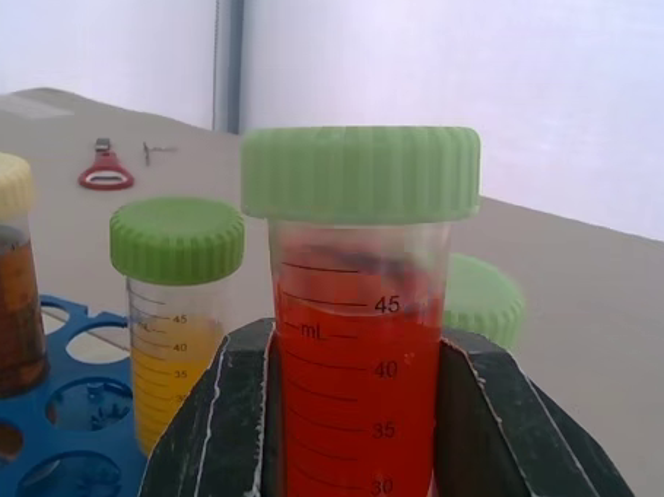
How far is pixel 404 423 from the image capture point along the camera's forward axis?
0.267 ft

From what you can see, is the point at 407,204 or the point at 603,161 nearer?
the point at 407,204

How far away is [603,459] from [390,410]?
0.027m

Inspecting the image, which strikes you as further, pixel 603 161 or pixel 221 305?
pixel 603 161

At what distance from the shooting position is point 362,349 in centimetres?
7.7

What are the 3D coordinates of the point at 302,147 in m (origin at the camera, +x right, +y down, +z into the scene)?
(-0.004, -0.012, 0.071)

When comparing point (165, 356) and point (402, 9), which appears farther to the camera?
point (402, 9)

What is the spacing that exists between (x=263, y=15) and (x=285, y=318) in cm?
95.0

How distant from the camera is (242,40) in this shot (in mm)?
966

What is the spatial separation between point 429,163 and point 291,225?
19mm

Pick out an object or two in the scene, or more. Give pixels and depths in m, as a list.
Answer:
- red tube [358,407]: 0.079 m

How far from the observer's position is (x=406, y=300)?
0.251 feet

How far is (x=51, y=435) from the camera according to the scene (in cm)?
16.5

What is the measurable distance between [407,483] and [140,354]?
94mm

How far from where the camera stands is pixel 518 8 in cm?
79.2

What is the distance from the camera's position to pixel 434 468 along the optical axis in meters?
0.089

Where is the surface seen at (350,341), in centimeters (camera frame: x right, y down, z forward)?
(0.3, 1.2, 7.6)

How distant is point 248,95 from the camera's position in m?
0.992
